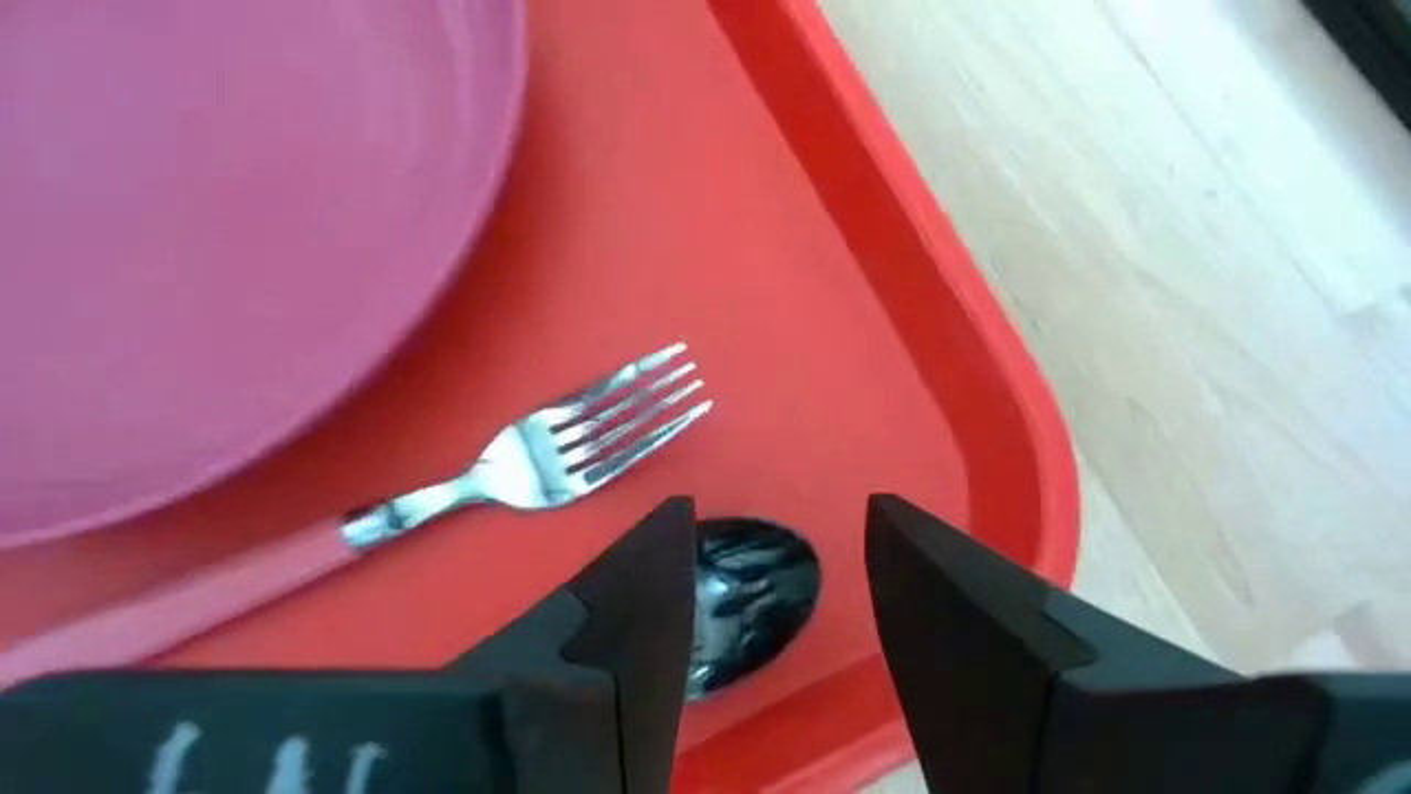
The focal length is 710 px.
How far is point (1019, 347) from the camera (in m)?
0.19
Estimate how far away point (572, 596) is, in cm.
7.1
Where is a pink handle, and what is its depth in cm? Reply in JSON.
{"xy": [115, 638], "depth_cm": 18.0}
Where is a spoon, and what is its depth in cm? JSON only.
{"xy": [757, 563], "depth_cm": 17.0}
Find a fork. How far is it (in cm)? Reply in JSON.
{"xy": [565, 451], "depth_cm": 19.1}
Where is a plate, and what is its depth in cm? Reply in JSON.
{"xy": [256, 144], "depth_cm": 21.4}
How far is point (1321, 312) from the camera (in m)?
0.21
